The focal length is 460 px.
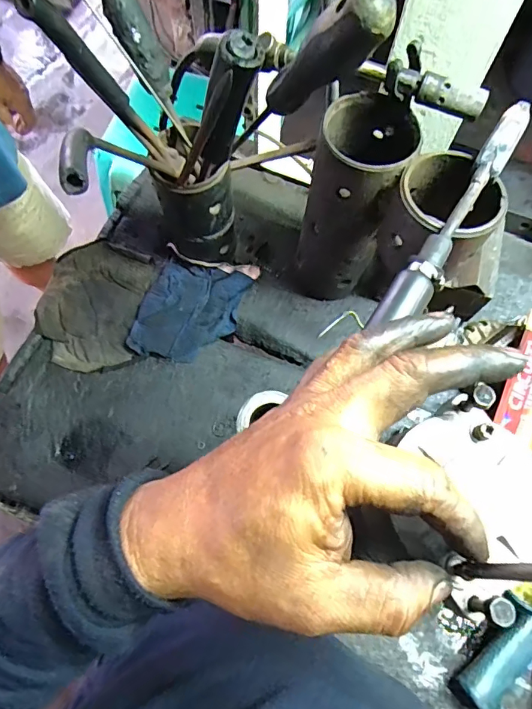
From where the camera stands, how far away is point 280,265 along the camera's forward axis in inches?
24.01

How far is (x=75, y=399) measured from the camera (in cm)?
54.9

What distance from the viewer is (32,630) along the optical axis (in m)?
0.206

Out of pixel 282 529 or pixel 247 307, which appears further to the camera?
pixel 247 307

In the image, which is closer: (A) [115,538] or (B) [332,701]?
(A) [115,538]

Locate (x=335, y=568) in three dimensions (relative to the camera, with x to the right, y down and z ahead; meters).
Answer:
(0.026, 0.080, 0.174)

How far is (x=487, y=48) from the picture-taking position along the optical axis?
0.564m

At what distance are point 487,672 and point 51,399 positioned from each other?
536 mm

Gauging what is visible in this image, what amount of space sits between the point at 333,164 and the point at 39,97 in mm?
2292

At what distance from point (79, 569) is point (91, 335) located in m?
0.409

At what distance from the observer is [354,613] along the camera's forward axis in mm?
170

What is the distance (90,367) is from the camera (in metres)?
0.556

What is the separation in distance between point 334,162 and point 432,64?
1.089 ft

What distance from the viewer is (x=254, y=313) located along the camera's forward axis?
0.589 meters

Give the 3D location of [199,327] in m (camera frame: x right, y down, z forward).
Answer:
(-0.082, -0.033, 0.571)

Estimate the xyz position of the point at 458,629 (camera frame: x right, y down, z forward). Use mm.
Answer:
(196, 281, 473)

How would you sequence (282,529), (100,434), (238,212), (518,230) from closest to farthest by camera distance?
(282,529) → (100,434) → (238,212) → (518,230)

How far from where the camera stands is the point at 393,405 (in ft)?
0.629

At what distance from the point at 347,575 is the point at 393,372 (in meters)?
0.081

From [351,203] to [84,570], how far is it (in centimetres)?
36.1

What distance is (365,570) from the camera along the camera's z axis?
17.8 cm

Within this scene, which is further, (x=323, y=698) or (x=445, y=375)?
(x=323, y=698)

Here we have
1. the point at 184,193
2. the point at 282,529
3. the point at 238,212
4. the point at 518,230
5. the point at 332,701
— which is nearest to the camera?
the point at 282,529
